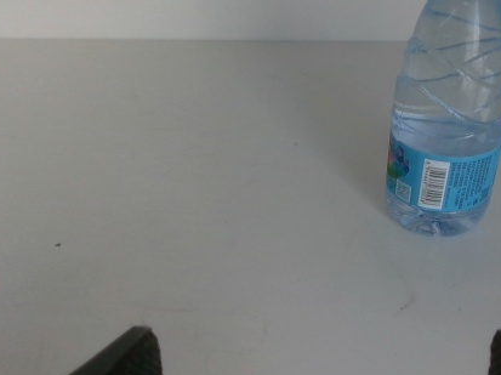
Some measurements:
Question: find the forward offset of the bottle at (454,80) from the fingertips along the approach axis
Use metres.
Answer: 0.194m.

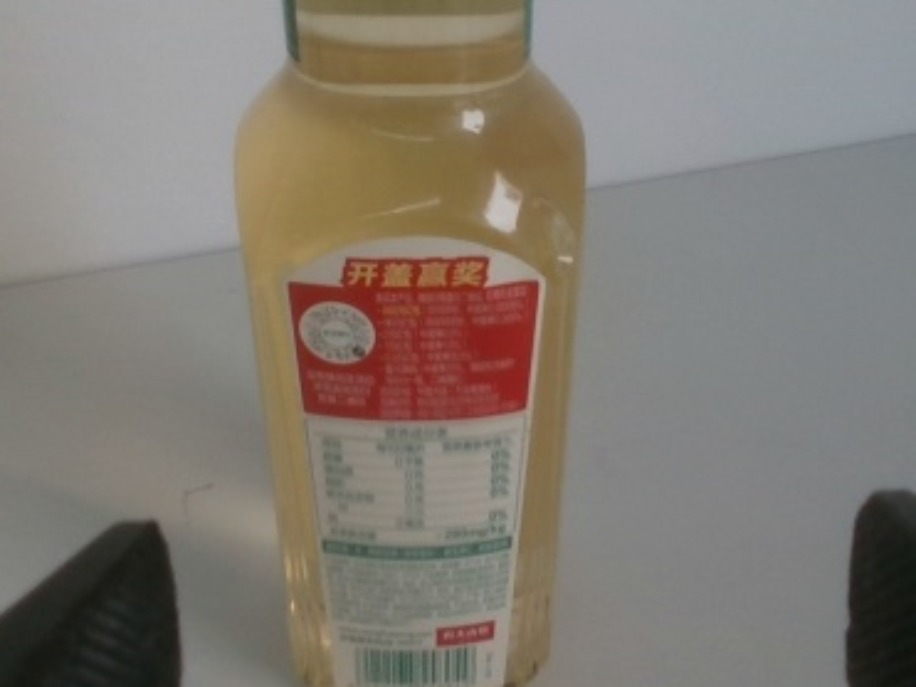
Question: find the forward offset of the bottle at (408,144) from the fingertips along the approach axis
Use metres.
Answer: 0.086m.

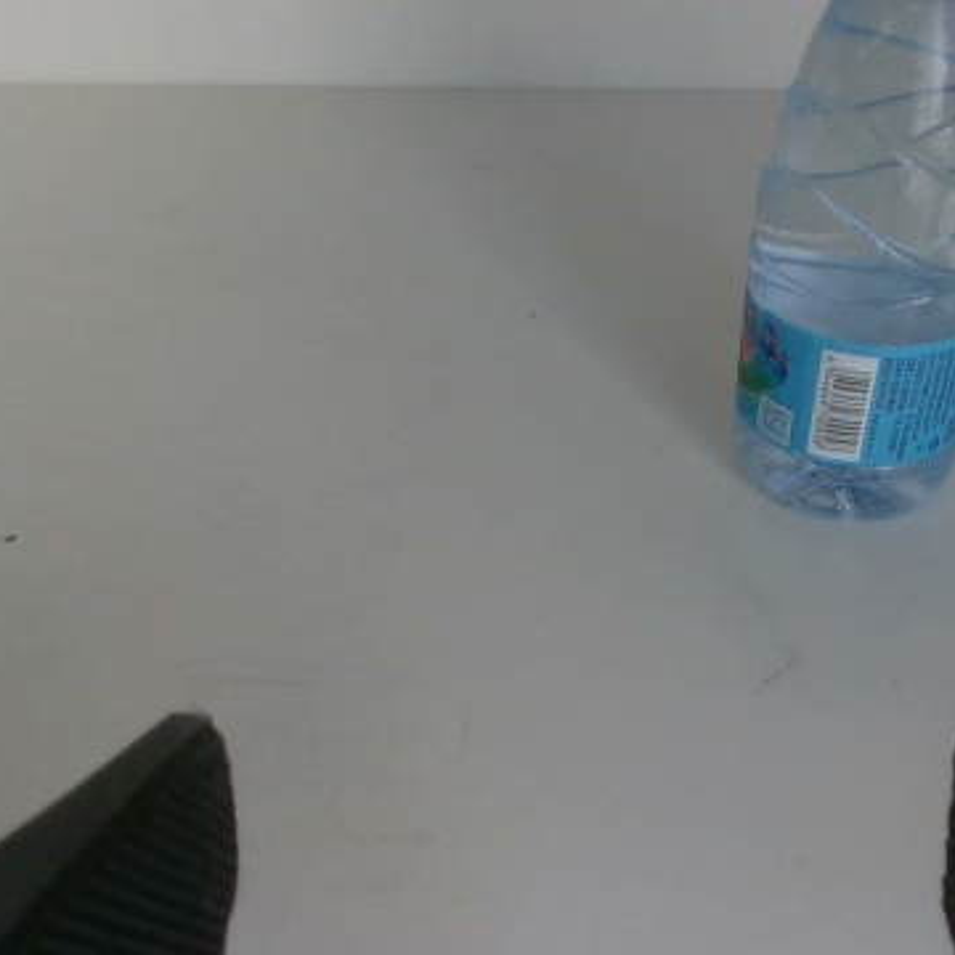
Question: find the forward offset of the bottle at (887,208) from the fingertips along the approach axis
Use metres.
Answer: 0.192m.

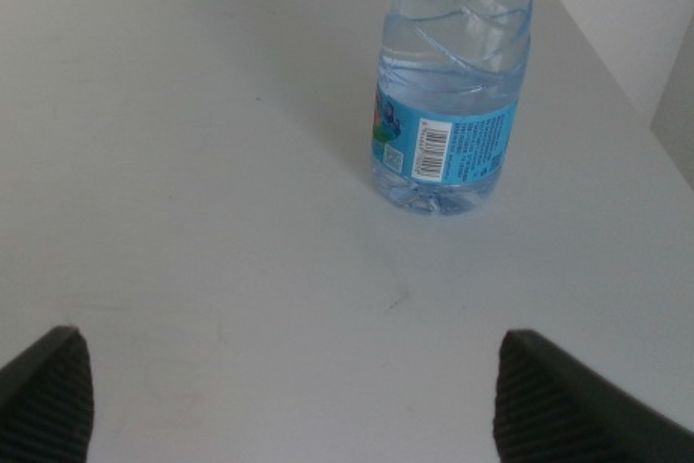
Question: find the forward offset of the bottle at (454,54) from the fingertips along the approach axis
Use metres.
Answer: 0.193m.

